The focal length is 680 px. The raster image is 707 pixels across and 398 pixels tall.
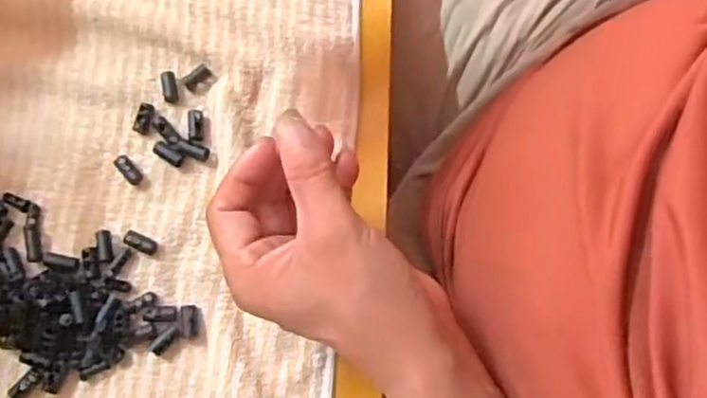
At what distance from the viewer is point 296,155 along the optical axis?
0.310m

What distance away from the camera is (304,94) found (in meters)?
0.423

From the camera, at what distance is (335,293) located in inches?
11.44

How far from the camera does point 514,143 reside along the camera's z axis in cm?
35.0

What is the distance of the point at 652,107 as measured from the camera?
0.300 m

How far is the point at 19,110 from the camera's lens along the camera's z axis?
42.1 centimetres

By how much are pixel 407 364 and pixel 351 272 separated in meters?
0.046

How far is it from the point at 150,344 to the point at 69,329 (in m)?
0.044

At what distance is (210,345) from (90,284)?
7.7 centimetres

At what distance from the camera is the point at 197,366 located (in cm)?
37.8

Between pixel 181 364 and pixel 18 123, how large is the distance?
0.182 m

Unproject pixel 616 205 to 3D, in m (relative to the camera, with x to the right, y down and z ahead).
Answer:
(0.114, 0.003, 0.294)

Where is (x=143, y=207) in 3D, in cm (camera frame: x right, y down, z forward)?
(-12.5, 0.5, 40.3)

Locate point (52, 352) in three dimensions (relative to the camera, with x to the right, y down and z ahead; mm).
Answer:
(-166, 85, 373)

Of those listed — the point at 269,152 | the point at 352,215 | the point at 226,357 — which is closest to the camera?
the point at 352,215

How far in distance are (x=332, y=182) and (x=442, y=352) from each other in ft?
0.294

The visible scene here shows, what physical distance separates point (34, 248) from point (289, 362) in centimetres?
16.3

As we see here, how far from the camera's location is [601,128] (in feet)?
1.024

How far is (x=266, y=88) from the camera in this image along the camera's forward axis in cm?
42.6

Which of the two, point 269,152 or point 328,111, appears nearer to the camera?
point 269,152

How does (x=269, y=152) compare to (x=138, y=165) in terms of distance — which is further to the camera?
(x=138, y=165)

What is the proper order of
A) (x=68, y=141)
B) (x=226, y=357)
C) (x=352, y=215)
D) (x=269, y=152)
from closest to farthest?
(x=352, y=215), (x=269, y=152), (x=226, y=357), (x=68, y=141)
